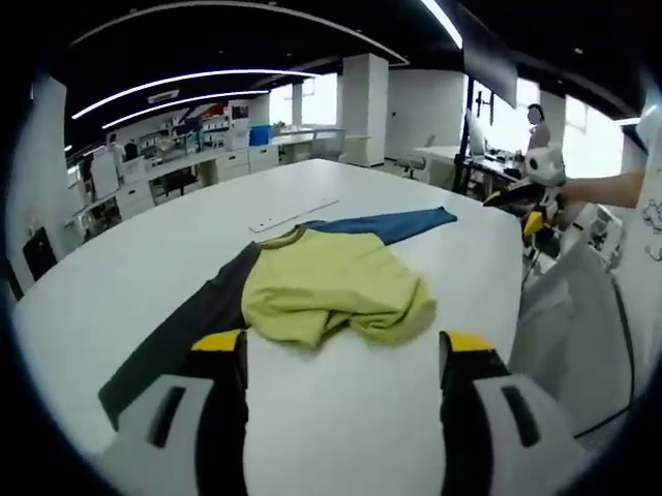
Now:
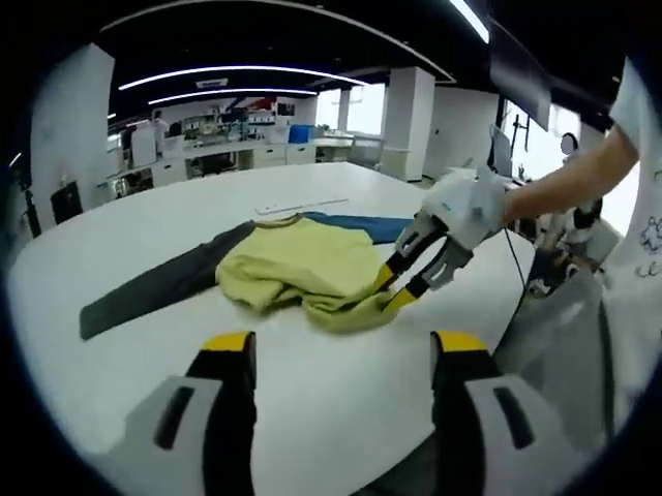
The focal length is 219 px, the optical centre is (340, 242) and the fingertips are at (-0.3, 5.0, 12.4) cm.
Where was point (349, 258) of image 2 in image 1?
[371, 267]
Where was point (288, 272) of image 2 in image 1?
[327, 298]
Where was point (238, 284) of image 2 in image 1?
[273, 321]
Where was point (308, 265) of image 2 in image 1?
[344, 284]
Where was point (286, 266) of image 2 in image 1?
[320, 291]
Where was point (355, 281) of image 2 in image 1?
[398, 292]
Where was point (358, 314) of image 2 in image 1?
[412, 323]
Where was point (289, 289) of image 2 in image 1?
[334, 316]
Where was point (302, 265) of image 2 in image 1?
[339, 286]
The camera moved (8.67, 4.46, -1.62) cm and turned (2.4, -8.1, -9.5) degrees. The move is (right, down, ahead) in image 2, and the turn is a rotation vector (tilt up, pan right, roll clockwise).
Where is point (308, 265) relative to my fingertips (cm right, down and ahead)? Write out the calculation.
Match in image 1: (344, 284)
Lens distortion: small
With the camera's turn undone = (344, 284) rotated by (-2.4, 8.1, 9.5) degrees = (367, 297)
Parallax in x = 367 - 308 = 59 px
Pixels from centre = 367 - 340 = 27 px
Depth = (focal length × move right - pixels from centre × move ahead) / parallax = (219 × 8.67 - 27 × (-1.62)) / 59 = (1898.73 - (-43.74)) / 59 = 1942.47 / 59 = 32.9 cm
Right of the camera = (x - centre x) × depth / focal length = (308 - 340) × 32.9 / 219 = -4.8 cm
Down from the camera = (y - centre y) × depth / focal length = (265 - 242) × 32.9 / 219 = 3.5 cm
From the fingertips = (right, down, depth) - fingertips = (-4.8, 3.5, 32.9) - (-0.3, 5.0, 12.4) = (-4.5, -1.5, 20.5) cm
Would closing now pinch that exact spot? no
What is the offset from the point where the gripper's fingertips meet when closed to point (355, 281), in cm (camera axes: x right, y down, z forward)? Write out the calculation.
Match in image 1: (398, 292)
Lens distortion: small
With the camera's turn undone = (398, 292) rotated by (-2.4, 8.1, 9.5) degrees = (423, 316)
Parallax in x = 423 - 355 = 68 px
Pixels from centre = 423 - 340 = 83 px
Depth = (focal length × move right - pixels from centre × move ahead) / parallax = (219 × 8.67 - 83 × (-1.62)) / 68 = (1898.73 - (-134.46)) / 68 = 2033.19 / 68 = 29.9 cm
Right of the camera ≈ 2.0 cm
Down from the camera ≈ 5.5 cm
From the fingertips = (right, down, depth) - fingertips = (2.0, 5.5, 29.9) - (-0.3, 5.0, 12.4) = (2.3, 0.5, 17.5) cm
Would closing now pinch that exact spot? no
